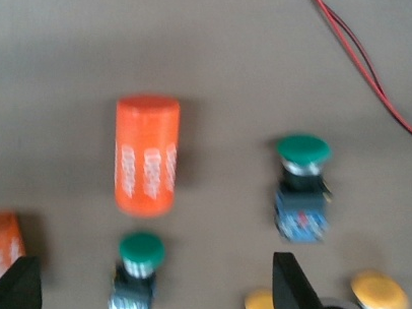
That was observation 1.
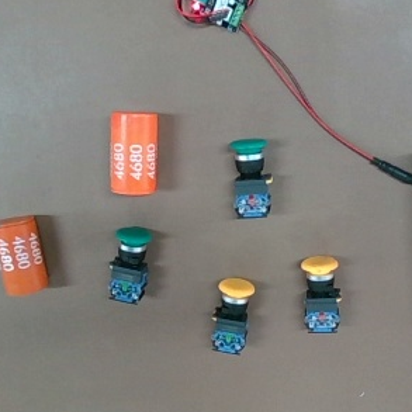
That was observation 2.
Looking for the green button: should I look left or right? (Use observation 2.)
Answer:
Left.
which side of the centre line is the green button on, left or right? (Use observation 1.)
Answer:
Right.
